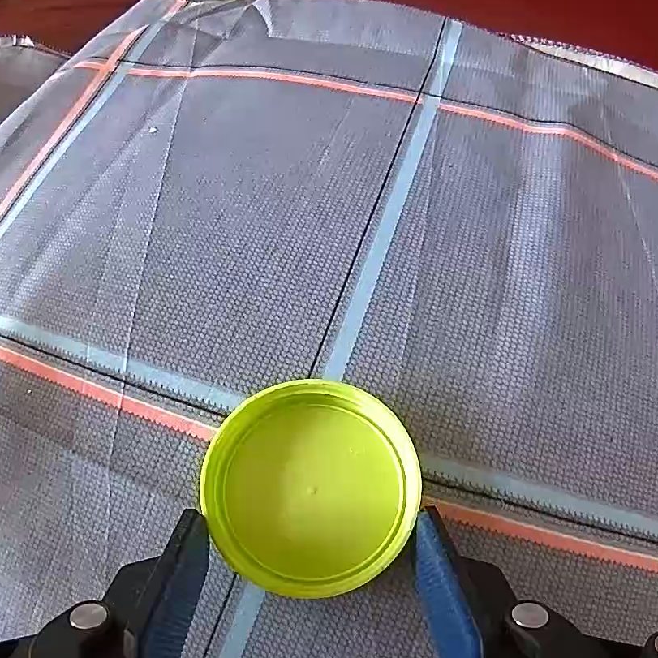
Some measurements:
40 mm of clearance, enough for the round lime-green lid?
no
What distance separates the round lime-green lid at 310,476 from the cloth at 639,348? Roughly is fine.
Roughly 117 mm in a straight line.
